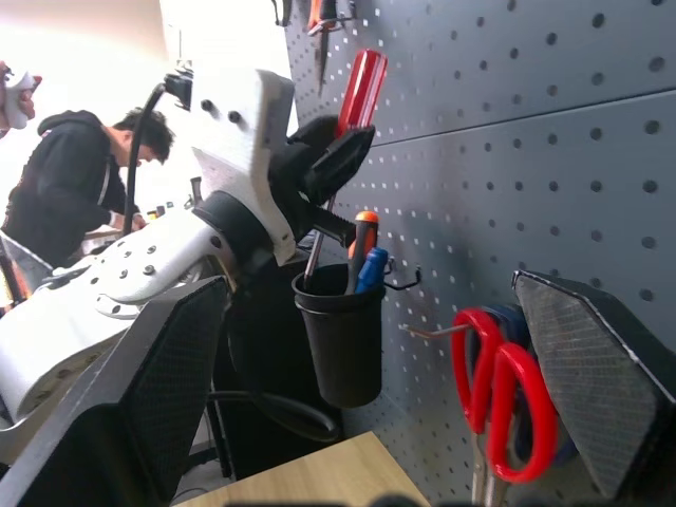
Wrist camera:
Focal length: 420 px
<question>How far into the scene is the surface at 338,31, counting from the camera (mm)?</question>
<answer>397</answer>
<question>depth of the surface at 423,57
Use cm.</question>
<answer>30.3</answer>
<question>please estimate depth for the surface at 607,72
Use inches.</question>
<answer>7.4</answer>
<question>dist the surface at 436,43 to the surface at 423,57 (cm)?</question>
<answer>1.8</answer>
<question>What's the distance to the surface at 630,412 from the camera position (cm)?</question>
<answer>6.5</answer>
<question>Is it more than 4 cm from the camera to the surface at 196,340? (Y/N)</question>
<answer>Y</answer>
